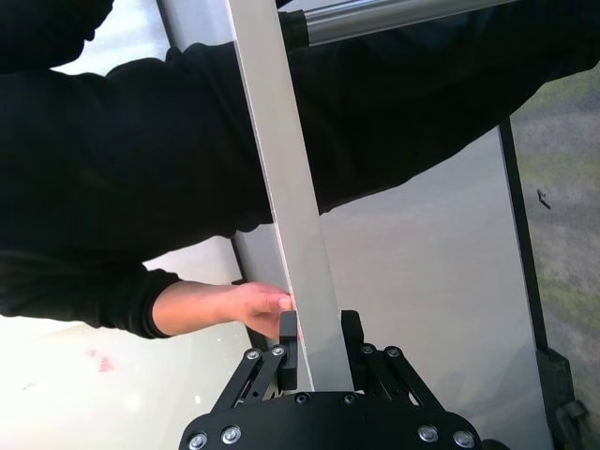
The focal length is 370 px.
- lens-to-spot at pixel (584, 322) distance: 127 cm
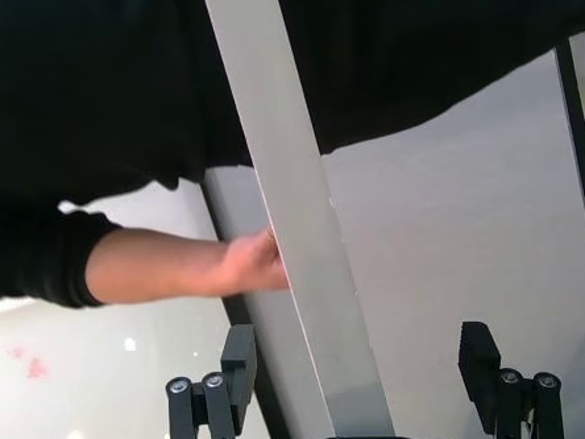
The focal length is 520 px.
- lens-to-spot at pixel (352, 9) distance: 55 cm
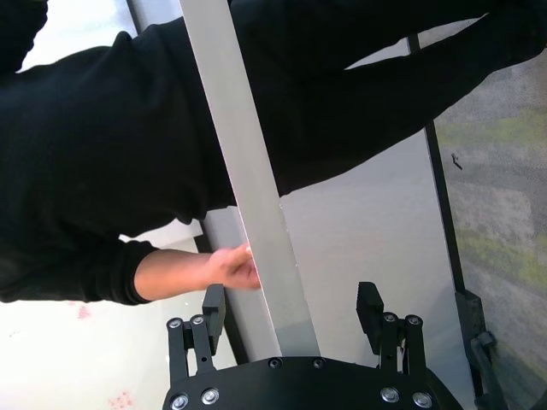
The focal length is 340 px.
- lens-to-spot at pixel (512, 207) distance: 117 cm
